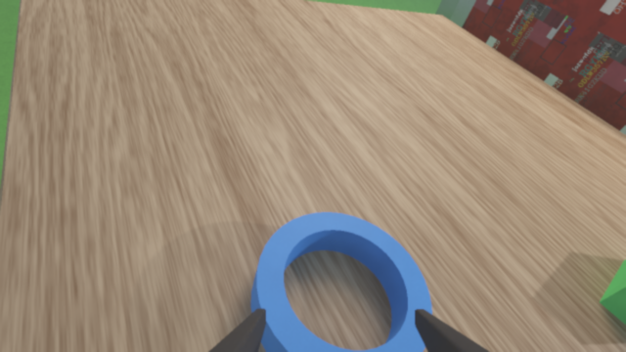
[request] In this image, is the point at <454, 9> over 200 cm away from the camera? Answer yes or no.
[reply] No
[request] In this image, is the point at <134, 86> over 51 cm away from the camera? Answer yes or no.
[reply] No
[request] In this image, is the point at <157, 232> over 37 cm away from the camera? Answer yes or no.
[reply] No
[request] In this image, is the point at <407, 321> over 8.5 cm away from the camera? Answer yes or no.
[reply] Yes
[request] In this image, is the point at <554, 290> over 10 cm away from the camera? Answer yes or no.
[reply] Yes
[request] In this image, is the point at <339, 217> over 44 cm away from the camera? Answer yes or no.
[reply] No
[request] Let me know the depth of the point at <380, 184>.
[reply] 31.4 cm
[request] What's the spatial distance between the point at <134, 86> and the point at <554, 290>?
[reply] 40.2 cm
